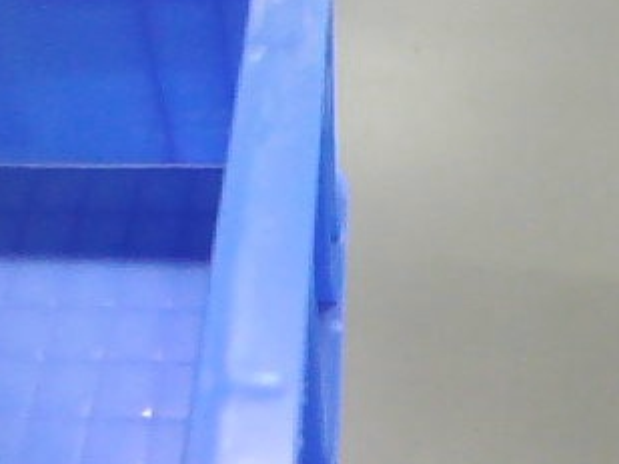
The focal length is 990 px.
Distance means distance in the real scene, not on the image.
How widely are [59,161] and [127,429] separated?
12.0cm

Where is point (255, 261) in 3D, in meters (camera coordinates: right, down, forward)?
(-0.006, 0.003, 0.119)

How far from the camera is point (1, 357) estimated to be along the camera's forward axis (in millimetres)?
330

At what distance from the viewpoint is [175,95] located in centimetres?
34.8

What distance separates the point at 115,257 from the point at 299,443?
0.242m

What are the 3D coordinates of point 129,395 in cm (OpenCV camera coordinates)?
(-5.9, 5.3, 31.8)

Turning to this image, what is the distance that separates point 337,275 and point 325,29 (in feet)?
0.645

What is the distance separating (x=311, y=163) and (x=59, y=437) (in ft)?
0.637

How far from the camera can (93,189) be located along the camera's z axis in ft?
1.222

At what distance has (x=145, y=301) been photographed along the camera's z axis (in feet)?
1.122

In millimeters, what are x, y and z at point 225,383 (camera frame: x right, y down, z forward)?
(-10, 17, 112)

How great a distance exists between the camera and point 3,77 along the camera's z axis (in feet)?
1.114

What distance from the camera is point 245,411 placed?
0.110 meters

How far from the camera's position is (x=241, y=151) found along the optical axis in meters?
0.151

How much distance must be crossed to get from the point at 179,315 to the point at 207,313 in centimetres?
21.7

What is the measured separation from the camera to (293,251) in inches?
4.77

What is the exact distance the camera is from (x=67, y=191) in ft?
1.220
